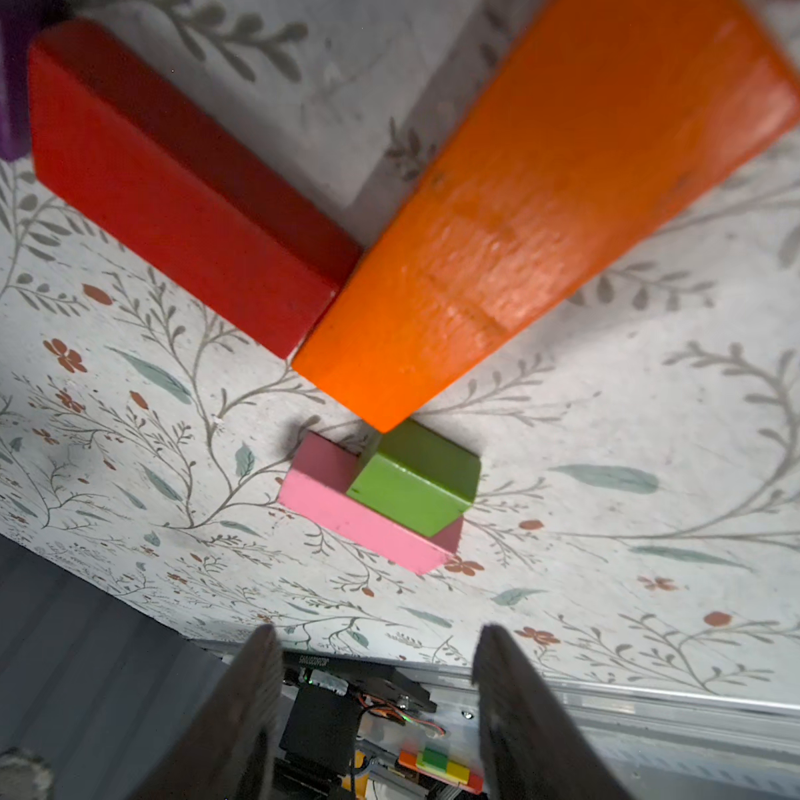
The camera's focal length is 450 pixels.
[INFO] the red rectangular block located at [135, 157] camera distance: 7.8 centimetres.
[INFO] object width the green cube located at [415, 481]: 3.2 centimetres.
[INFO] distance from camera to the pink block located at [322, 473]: 14.4 centimetres.
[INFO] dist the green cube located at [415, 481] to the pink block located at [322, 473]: 3.5 centimetres.
